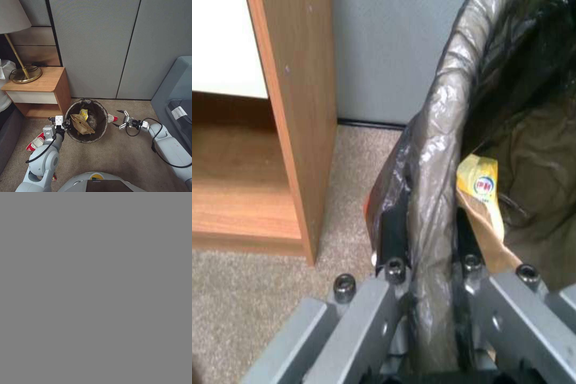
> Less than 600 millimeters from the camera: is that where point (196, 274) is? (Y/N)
Y
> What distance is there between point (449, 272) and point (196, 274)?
~452 millimeters
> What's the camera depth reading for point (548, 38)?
Around 155 millimeters.
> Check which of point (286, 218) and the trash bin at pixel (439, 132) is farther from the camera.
point (286, 218)
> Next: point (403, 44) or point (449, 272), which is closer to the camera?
Point (449, 272) is closer.
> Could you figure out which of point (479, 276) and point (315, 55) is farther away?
Point (315, 55) is farther.
